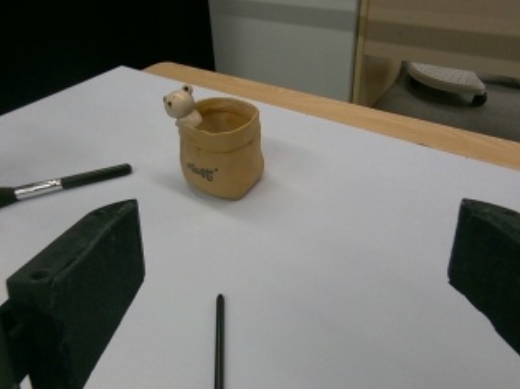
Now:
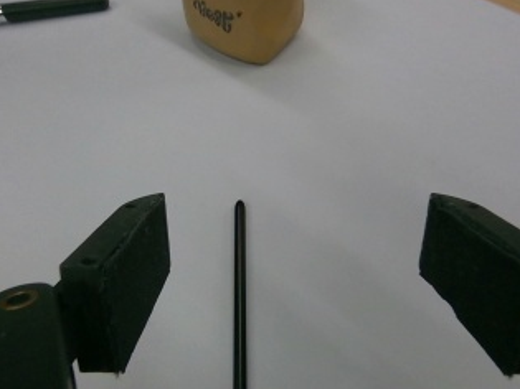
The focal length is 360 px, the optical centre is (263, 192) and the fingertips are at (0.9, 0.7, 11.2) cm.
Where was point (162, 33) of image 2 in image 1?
[168, 185]
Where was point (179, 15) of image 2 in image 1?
[179, 173]
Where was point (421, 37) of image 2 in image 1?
[354, 168]
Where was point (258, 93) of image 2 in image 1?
[235, 218]
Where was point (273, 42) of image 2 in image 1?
[242, 183]
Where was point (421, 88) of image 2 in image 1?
[356, 203]
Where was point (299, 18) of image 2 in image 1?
[261, 167]
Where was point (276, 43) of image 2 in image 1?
[245, 184]
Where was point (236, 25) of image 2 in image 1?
[215, 176]
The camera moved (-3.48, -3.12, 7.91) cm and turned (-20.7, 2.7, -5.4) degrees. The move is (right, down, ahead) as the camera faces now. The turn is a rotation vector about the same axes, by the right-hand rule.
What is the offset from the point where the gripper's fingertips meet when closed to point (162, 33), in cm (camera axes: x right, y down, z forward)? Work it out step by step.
Same point in image 1: (168, 185)
Lens distortion: small
Corrected for the turn = (168, 185) rotated by (20.7, -2.7, 5.4) degrees = (149, 36)
Parallax in x = 149 - 162 = -13 px
Pixels from centre = 149 - 263 = -114 px
Depth = (focal length * move right - pixels from centre * move ahead) / parallax = (360 * (-3.48) - (-114) * 7.91) / (-13) = (-1252.8 - (-901.74)) / (-13) = -351.06 / (-13) = 27.0 cm
Right of the camera = (x - centre x) * depth / focal length = (162 - 263) * 27.0 / 360 = -7.6 cm
Down from the camera = (y - centre y) * depth / focal length = (33 - 192) * 27.0 / 360 = -11.9 cm
Offset = (right, down, depth) - fingertips = (-7.6, -11.9, 27.0) - (0.9, 0.7, 11.2) = (-8.5, -12.6, 15.8) cm
Is that point where the fingertips would close? no
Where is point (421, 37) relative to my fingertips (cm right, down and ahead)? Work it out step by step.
Same point in image 1: (354, 168)
Lens distortion: small
Corrected for the turn = (354, 168) rotated by (20.7, -2.7, 5.4) degrees = (352, 38)
Parallax in x = 352 - 421 = -69 px
Pixels from centre = 352 - 263 = 89 px
Depth = (focal length * move right - pixels from centre * move ahead) / parallax = (360 * (-3.48) - 89 * 7.91) / (-69) = (-1252.8 - 703.99) / (-69) = -1956.79 / (-69) = 28.4 cm
Right of the camera ≈ 12.6 cm
Down from the camera ≈ -12.4 cm
Offset = (right, down, depth) - fingertips = (12.6, -12.4, 28.4) - (0.9, 0.7, 11.2) = (11.7, -13.1, 17.2) cm
Is that point where the fingertips would close? no
